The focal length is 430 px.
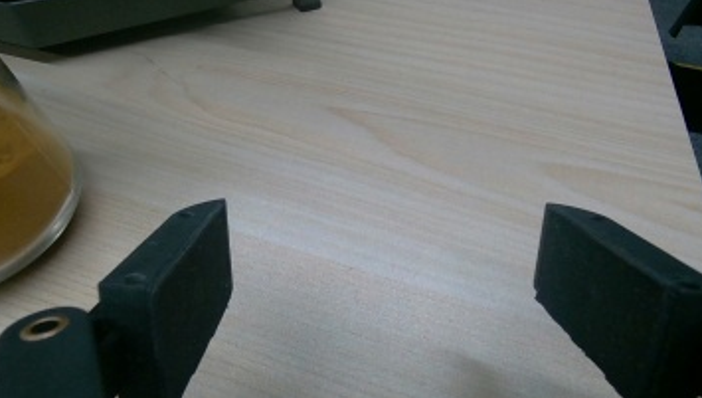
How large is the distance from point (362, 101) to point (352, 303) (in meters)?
0.082

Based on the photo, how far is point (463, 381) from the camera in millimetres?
95

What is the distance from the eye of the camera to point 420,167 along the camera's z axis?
5.48 inches

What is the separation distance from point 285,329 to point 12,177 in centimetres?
7.4

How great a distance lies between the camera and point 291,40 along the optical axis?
0.613 ft

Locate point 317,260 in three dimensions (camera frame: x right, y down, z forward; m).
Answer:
(-0.009, 0.016, 0.114)

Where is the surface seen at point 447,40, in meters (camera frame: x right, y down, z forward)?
(0.043, -0.071, 0.193)

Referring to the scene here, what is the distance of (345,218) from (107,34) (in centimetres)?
14.3

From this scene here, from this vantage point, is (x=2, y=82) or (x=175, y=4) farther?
(x=175, y=4)

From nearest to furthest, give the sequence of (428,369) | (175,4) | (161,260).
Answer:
(161,260) < (428,369) < (175,4)

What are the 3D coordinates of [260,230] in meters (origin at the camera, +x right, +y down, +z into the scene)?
(-0.025, 0.009, 0.119)

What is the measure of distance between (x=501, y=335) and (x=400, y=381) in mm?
27

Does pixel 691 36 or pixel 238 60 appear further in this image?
pixel 691 36

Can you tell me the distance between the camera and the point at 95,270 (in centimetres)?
10.8

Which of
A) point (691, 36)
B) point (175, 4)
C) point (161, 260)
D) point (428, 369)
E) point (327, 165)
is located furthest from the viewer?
point (691, 36)

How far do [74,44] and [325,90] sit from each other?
0.362ft

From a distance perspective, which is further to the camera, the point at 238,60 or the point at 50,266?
the point at 238,60

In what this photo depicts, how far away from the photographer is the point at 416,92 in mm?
166

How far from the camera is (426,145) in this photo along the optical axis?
0.146 metres

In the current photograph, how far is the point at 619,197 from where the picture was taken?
0.135 meters

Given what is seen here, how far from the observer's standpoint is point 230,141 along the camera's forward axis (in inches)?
5.62

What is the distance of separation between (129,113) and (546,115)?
0.151 metres

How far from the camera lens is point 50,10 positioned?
0.494ft
